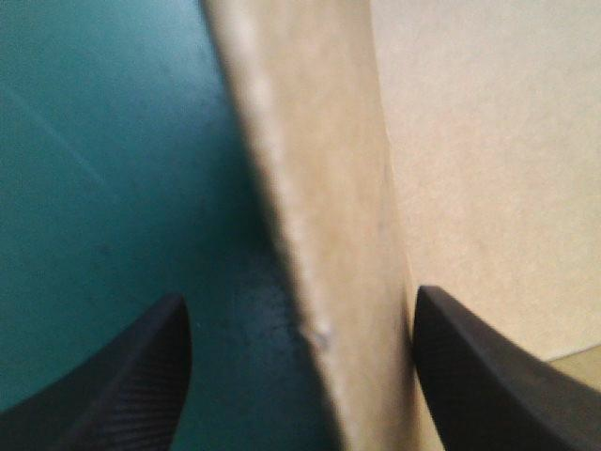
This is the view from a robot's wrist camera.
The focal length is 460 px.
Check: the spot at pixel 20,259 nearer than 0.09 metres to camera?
no
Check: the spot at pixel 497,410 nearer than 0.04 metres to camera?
no
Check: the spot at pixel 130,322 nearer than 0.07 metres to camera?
no
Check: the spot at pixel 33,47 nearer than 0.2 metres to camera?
yes
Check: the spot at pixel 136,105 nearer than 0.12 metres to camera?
no
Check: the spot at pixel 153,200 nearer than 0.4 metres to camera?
yes
